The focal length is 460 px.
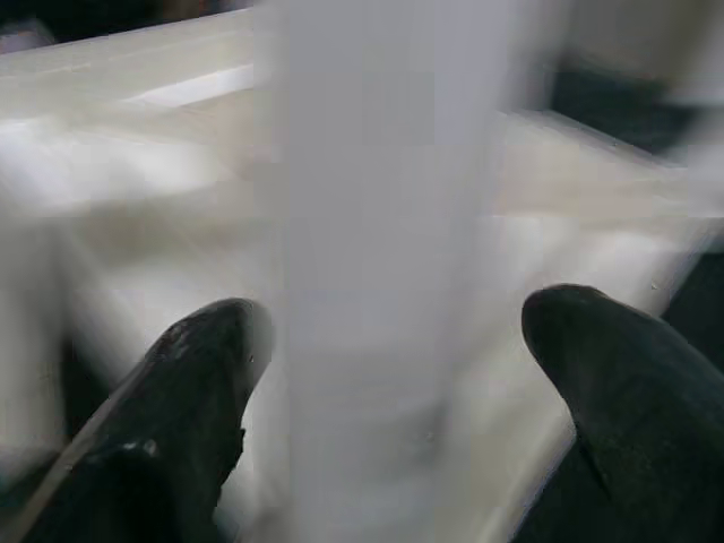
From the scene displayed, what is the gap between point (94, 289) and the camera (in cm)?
18.6

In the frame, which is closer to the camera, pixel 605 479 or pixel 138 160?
pixel 605 479

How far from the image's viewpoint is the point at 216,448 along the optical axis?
0.067 m

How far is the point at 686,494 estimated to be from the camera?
0.057 meters

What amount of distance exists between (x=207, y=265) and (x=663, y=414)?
0.587ft

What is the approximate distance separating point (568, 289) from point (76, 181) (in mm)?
239

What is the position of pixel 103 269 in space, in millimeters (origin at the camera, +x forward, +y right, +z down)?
(194, -110, 3)

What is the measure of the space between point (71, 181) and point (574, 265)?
0.819ft

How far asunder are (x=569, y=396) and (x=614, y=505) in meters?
0.019

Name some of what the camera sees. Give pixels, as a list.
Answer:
- leg (385, 283)

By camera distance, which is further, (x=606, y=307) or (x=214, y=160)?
(x=214, y=160)

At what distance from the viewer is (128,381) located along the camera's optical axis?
2.58 inches

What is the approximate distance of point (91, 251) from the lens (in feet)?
0.657

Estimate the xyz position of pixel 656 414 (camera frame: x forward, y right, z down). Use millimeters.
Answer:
(62, 40, 21)

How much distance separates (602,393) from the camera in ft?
0.233

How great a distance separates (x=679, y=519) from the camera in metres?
0.058

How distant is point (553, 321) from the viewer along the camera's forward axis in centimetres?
8.8

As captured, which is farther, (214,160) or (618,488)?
(214,160)
